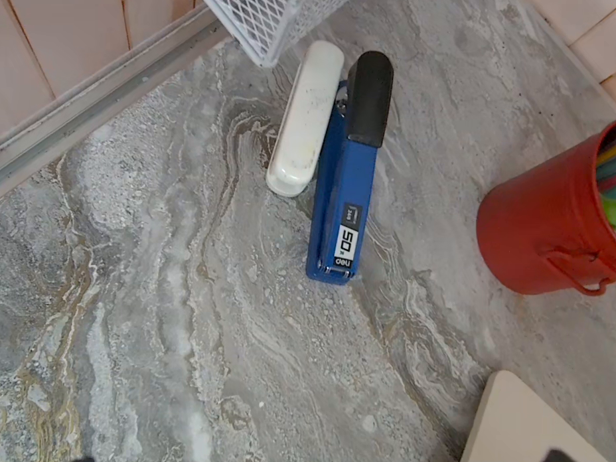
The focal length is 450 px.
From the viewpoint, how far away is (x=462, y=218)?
358 mm

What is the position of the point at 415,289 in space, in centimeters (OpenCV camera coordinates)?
(8.1, 4.1, 33.5)

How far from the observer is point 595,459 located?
34.3 cm

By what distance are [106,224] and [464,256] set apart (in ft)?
0.86

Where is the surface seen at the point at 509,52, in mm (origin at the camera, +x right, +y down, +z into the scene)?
(188, -156, 407)

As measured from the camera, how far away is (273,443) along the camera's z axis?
28.9cm

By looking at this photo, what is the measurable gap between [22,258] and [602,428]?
0.43 metres

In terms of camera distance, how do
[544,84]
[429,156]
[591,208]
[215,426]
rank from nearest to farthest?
[591,208] < [215,426] < [429,156] < [544,84]

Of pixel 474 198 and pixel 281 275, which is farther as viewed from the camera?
pixel 474 198

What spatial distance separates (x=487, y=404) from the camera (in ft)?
1.06

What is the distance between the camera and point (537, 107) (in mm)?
402

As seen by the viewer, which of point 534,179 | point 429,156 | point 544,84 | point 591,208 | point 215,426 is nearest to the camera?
point 591,208

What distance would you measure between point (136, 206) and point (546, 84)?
1.224ft

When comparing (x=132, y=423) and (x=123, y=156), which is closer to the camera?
(x=132, y=423)

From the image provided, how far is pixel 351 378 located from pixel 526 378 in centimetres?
14.3

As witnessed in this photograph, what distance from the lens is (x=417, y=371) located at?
32.2 centimetres

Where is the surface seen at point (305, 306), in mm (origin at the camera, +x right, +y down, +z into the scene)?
(-2, 49, 311)

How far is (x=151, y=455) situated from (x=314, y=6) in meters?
0.25

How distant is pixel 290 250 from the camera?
31.7 centimetres

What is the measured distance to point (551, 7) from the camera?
0.42m

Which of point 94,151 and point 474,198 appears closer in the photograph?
point 94,151

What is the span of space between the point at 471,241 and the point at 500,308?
0.05m

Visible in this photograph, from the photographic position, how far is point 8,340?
0.26 meters
